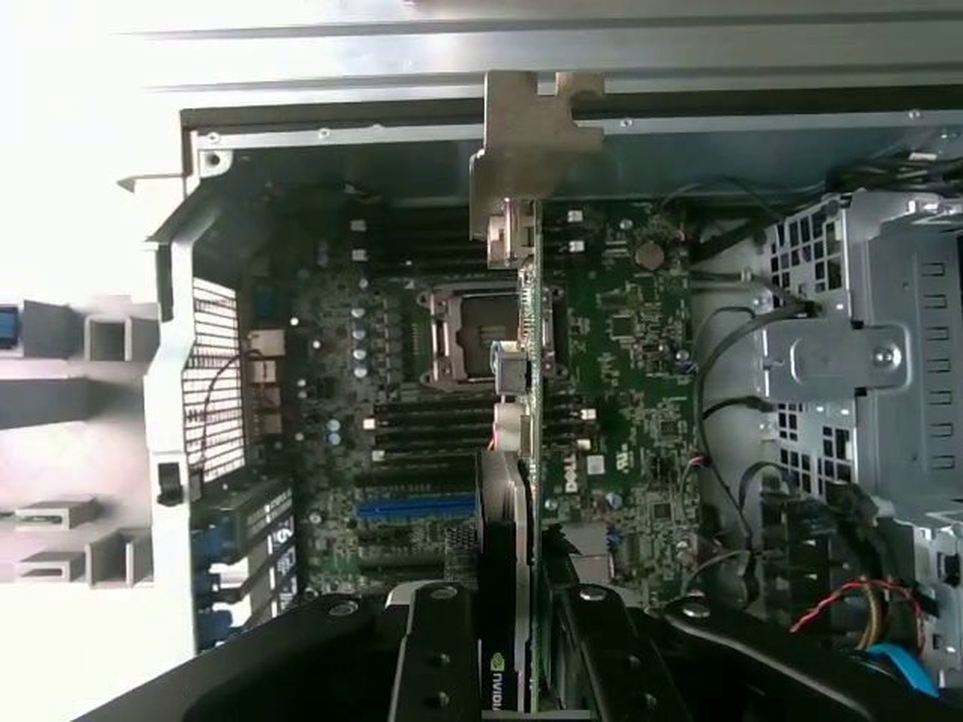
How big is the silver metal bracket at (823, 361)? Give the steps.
Actual size ≈ 8.5 cm
Edges: (763, 361), (908, 361)
Size in the image = 908 - 763 = 145 px
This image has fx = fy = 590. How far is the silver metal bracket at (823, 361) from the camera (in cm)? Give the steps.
Distance = focal length · actual size / size in the image = 590 · 8.5 / 145 = 34.6 cm
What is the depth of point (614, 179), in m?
0.377
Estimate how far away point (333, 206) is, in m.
0.398
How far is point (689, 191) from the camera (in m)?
0.399
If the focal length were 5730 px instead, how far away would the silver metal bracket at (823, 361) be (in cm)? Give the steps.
Distance = focal length · actual size / size in the image = 5730 · 8.5 / 145 = 335.9 cm
